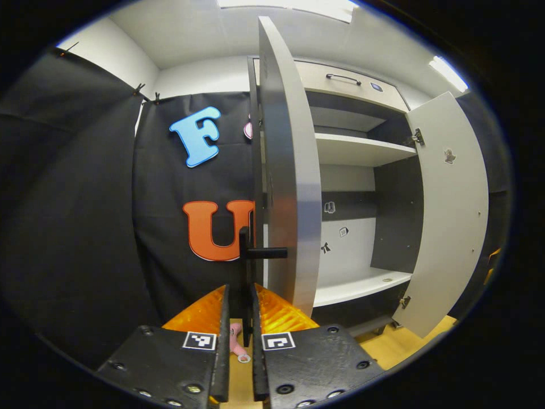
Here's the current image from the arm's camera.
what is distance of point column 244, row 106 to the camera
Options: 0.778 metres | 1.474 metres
0.778 metres
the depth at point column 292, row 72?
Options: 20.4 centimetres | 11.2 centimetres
11.2 centimetres
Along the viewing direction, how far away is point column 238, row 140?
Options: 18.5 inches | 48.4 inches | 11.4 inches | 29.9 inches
29.9 inches
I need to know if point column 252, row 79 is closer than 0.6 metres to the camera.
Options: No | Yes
Yes
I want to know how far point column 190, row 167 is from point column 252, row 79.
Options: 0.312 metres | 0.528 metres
0.528 metres
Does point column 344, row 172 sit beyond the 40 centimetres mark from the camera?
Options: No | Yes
Yes
